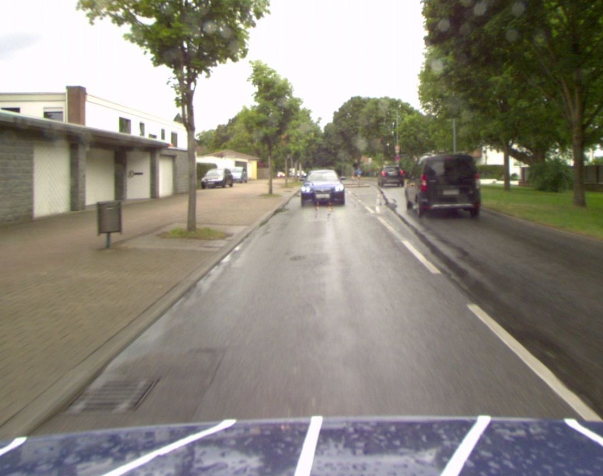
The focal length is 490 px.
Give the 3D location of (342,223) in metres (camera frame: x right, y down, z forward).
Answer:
(1.16, -0.45, 13.81)

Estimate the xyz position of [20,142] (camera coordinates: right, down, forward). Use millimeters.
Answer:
(-6812, -2347, 12055)

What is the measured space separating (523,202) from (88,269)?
49.5 ft

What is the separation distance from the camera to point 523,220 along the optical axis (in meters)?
12.2

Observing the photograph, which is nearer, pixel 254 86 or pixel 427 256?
pixel 427 256

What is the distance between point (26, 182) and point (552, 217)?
13451mm

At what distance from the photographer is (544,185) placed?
3030cm

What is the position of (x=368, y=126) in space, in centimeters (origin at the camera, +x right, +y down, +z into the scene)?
(911, -1521, 6564)

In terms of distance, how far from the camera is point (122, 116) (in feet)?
126

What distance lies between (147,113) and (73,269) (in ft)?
127

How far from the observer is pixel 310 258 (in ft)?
29.4

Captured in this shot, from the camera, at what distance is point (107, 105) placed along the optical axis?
116 feet

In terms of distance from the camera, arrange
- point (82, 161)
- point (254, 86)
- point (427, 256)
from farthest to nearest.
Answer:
1. point (254, 86)
2. point (82, 161)
3. point (427, 256)

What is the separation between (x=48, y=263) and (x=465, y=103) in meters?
22.8

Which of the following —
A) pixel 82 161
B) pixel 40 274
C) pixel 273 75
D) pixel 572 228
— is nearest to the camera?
pixel 40 274

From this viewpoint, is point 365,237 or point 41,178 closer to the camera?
point 365,237

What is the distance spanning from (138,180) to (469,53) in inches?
574

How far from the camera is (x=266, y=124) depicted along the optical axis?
2522 cm

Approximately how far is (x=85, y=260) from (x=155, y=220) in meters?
6.05

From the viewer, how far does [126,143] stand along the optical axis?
17509 millimetres

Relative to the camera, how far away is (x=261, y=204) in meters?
22.0

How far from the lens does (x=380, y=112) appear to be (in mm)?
63296

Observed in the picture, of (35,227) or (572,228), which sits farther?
(35,227)
